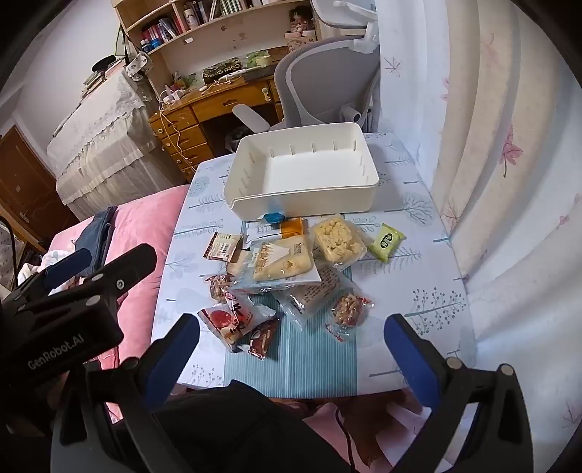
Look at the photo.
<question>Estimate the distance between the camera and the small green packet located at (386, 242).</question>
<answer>~15.6 inches</answer>
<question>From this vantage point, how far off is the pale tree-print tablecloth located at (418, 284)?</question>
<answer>~14.2 inches</answer>
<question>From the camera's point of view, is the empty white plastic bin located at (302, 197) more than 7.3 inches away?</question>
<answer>yes</answer>
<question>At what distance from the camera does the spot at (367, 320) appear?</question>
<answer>~13.9 inches</answer>
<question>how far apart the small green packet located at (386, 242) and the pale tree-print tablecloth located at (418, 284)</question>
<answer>~4.0 inches</answer>
